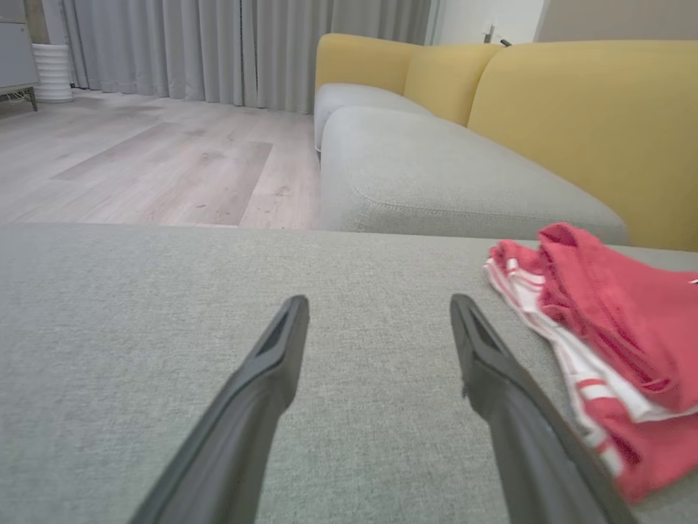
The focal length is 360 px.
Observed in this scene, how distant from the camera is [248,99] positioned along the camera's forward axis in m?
3.25

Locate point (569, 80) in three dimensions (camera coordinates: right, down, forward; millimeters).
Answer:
(577, -477, 891)

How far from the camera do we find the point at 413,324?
213 mm

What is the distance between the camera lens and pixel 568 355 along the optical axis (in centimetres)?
17.8

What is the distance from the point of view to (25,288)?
22.4cm

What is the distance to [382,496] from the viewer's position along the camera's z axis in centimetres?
12.6

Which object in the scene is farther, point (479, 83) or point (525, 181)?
point (479, 83)

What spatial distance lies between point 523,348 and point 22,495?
0.23 meters

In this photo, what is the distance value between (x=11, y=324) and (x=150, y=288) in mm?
68

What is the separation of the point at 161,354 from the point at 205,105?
3.36m

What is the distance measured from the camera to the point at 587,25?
1.23 metres

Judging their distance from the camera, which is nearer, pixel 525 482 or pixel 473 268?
pixel 525 482

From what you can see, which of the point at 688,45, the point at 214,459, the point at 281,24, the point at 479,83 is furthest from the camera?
the point at 281,24

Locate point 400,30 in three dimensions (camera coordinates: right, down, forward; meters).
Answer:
(0.451, -2.000, 3.092)

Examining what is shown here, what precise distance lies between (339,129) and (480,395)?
107.4cm

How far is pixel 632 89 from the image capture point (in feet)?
2.27

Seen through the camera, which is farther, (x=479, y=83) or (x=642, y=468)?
(x=479, y=83)

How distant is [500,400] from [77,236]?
1.139ft

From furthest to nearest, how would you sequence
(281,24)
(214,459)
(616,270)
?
(281,24) → (616,270) → (214,459)

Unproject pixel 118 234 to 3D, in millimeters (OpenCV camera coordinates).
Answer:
(-192, -23, 310)

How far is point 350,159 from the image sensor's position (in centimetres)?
74.7

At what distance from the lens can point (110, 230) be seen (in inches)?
12.55

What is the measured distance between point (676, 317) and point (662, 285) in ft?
0.07
